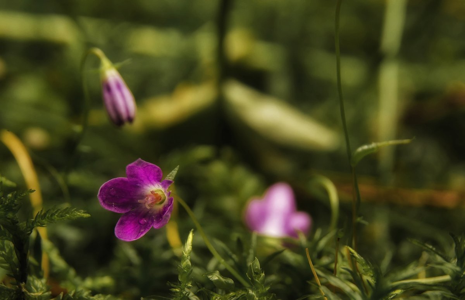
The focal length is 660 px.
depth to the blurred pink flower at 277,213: 6 inches
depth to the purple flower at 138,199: 4 inches
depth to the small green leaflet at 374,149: 4 inches
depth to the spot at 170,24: 9 inches
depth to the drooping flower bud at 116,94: 5 inches
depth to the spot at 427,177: 7 inches
